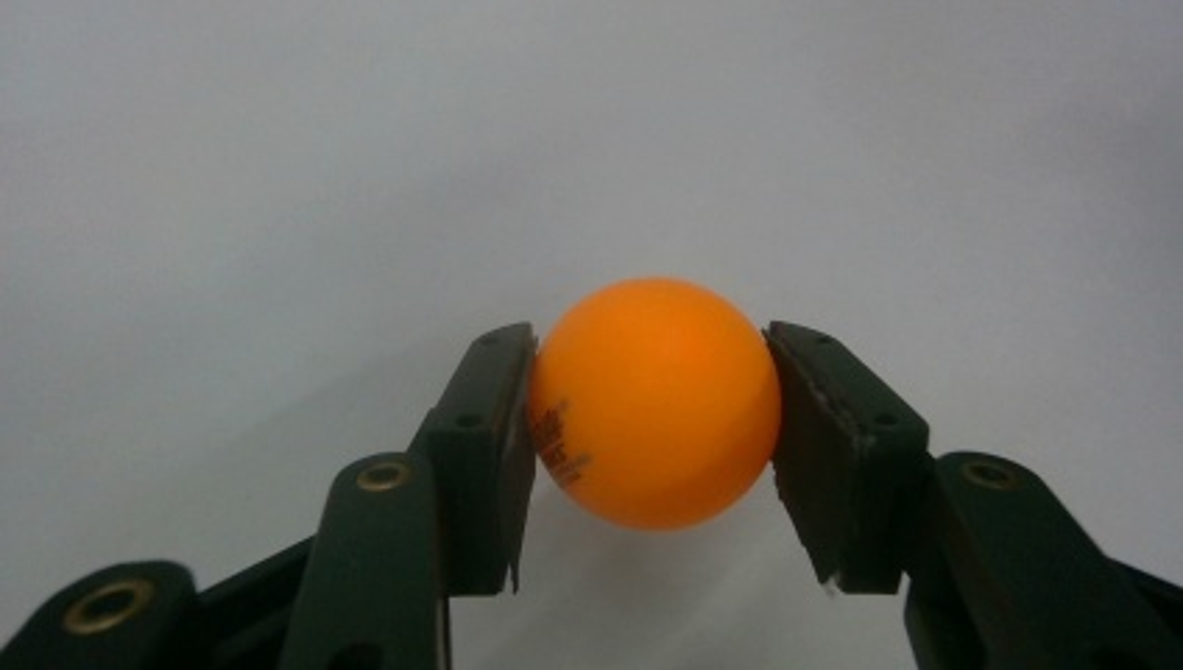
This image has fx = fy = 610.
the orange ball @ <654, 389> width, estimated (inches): 1.3
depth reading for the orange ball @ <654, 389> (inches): 2.8
